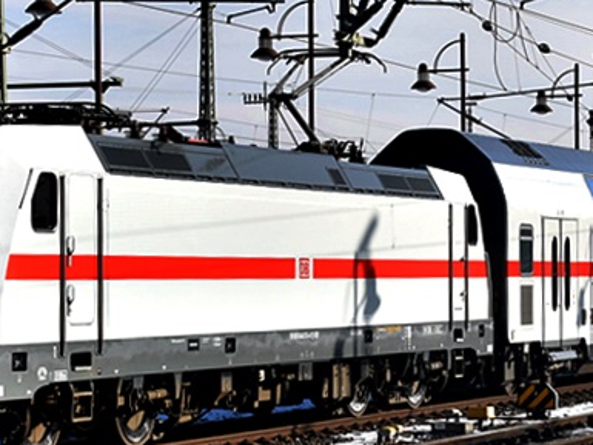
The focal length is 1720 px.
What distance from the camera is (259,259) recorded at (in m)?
21.8

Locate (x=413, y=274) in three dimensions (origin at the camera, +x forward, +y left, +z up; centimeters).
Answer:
(2560, -175, -78)

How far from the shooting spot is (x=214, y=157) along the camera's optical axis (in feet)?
69.1

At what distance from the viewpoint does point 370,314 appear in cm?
2463

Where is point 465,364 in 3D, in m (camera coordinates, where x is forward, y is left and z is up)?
(27.67, -2.74, -2.29)

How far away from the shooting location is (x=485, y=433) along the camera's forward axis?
2284 cm

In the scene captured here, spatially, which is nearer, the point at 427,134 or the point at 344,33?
the point at 344,33

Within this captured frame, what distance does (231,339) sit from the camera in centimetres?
2139

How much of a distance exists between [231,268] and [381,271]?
403cm

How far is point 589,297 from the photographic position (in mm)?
30478

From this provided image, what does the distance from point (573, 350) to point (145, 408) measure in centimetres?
1163

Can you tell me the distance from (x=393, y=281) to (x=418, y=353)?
181 centimetres

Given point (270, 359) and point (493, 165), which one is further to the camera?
point (493, 165)

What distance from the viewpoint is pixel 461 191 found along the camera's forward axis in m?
27.2

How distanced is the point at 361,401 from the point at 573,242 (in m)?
6.44

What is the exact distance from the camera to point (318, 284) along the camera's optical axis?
23154 mm

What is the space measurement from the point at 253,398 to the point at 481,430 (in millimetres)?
3401

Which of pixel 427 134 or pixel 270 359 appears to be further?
pixel 427 134

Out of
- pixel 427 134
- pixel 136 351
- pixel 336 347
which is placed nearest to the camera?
pixel 136 351

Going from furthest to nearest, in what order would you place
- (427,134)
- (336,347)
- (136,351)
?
(427,134)
(336,347)
(136,351)

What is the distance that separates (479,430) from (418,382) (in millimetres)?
3308

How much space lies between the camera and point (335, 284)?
23.5m

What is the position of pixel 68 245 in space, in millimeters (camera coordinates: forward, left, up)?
(18486, 2425, -246)
